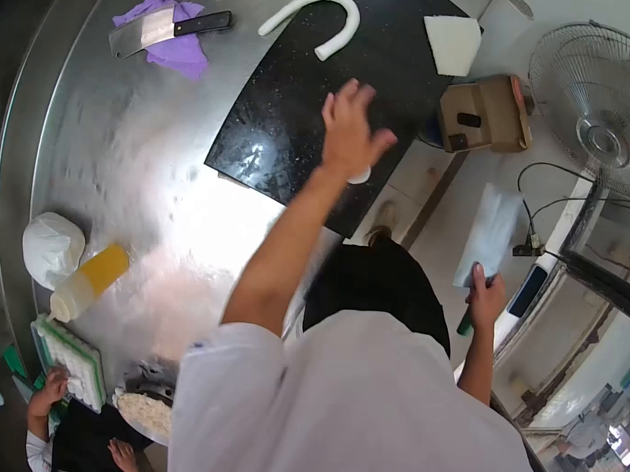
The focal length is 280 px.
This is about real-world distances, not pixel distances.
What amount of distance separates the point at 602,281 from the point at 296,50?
87.0 cm

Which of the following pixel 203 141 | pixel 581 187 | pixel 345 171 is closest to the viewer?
pixel 345 171

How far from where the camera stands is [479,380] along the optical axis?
0.395 metres

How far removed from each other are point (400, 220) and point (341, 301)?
0.893m

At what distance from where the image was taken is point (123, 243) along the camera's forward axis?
515 millimetres

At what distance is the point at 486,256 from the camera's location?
1.441 feet

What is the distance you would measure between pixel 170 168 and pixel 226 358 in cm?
39.8

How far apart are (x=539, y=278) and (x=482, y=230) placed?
0.413 metres

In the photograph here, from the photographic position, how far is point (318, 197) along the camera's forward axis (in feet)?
1.268

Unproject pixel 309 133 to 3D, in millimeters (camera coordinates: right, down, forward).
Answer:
(-12, -175, 452)

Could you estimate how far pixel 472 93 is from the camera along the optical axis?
2.933 feet

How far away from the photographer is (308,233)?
1.222ft

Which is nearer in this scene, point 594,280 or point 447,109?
point 594,280

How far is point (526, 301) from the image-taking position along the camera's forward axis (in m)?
0.629

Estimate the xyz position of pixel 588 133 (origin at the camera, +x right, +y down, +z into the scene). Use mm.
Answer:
(588, -247, 355)

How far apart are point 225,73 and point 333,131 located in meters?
0.238

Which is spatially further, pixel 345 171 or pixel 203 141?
pixel 203 141

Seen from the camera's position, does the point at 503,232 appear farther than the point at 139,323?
No

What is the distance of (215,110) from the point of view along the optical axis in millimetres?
452

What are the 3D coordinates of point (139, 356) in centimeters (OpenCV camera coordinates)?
(-53.0, 33.7, 64.1)

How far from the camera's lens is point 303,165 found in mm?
470

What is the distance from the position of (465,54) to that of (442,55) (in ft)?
0.177

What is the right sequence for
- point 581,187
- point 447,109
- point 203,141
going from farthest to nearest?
point 447,109, point 581,187, point 203,141
